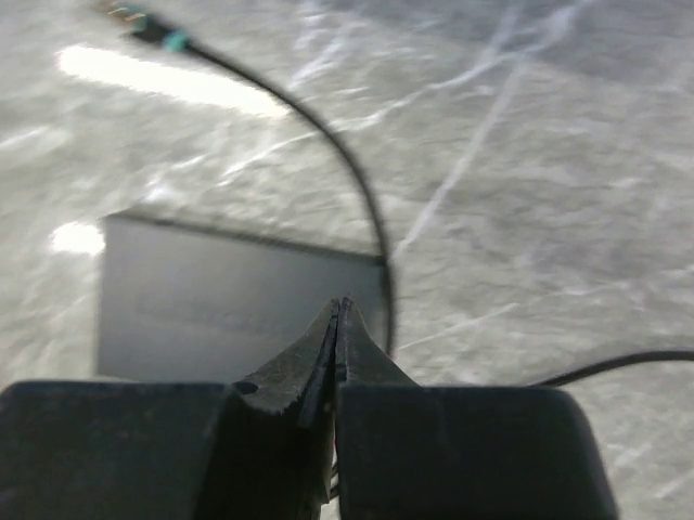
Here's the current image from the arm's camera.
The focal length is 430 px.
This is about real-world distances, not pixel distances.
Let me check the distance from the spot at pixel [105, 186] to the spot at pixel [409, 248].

18.7 centimetres

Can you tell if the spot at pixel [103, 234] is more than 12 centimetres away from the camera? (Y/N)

Y

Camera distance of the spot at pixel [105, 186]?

25.3 centimetres

